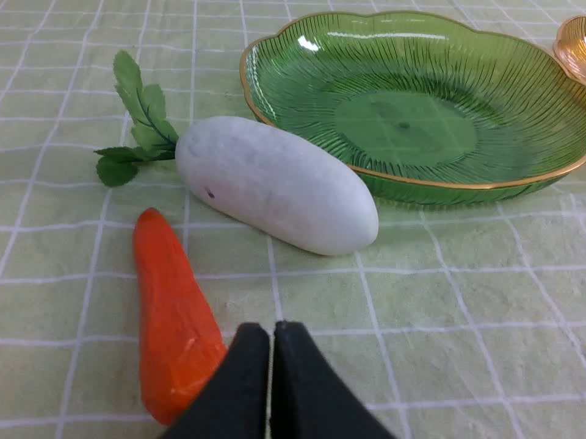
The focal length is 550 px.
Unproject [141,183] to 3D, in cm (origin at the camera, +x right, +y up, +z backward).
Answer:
(-9.6, 2.3, -34.6)

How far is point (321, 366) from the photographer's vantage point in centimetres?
9.5

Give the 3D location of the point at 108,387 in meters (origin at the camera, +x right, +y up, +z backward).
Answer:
(-0.081, -0.074, -0.238)

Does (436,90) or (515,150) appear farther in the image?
(436,90)

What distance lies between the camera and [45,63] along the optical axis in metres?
0.454

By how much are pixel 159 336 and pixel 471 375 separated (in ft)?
0.478

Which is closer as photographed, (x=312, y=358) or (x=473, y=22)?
(x=312, y=358)

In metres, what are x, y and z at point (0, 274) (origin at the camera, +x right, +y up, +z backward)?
(-0.152, -0.029, -0.279)

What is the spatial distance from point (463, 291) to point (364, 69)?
0.234 m

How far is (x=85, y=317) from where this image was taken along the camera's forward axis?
0.264 m

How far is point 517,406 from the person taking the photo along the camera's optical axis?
253 mm

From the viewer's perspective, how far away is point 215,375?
0.298ft

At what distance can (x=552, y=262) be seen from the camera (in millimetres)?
325

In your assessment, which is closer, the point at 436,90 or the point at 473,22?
the point at 436,90

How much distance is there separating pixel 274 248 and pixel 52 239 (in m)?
0.124

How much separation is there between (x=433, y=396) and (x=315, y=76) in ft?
0.915

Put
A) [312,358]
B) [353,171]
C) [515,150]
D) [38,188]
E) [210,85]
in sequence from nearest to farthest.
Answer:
[312,358] < [353,171] < [38,188] < [515,150] < [210,85]

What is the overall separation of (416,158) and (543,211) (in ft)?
0.283

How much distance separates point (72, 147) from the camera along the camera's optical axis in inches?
14.48

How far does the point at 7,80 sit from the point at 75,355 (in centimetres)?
27.9

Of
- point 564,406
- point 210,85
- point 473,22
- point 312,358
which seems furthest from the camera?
point 473,22

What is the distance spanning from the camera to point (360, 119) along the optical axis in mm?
421

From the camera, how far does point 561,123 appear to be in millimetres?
397
